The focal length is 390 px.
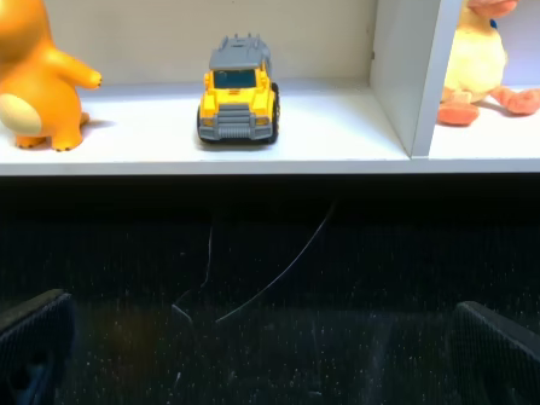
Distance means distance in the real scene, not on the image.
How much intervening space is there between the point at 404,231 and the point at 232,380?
0.687ft

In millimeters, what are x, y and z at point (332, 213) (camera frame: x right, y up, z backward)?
(61, -11, -394)

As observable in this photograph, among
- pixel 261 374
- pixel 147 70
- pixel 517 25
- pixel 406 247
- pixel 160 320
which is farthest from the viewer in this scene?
pixel 147 70

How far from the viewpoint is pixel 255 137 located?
11.81 inches

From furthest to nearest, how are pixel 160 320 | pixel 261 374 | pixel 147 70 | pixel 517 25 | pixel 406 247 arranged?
pixel 147 70 → pixel 517 25 → pixel 406 247 → pixel 160 320 → pixel 261 374

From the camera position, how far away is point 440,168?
11.66 inches

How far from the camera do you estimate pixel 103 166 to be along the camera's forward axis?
0.993 feet

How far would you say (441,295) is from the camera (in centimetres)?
30.4

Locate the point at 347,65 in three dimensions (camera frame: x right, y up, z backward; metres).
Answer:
(0.087, 0.156, -0.452)

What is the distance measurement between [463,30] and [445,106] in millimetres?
67

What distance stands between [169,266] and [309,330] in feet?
0.43

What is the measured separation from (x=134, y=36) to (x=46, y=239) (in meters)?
0.25

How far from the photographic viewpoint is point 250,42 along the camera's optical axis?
0.988 feet

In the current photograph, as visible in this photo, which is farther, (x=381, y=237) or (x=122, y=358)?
(x=381, y=237)

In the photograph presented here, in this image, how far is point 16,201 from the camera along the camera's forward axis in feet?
1.40

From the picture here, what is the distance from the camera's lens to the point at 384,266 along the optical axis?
1.087 feet

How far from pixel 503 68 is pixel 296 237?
22.6 centimetres

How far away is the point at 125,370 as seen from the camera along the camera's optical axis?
252 millimetres

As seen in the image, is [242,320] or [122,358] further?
[242,320]

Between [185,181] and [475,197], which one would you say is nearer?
[475,197]

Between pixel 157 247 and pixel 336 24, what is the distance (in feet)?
0.98

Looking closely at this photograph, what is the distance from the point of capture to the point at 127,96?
43.4 cm

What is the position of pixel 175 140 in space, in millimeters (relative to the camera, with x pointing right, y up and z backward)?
(-81, 53, -328)
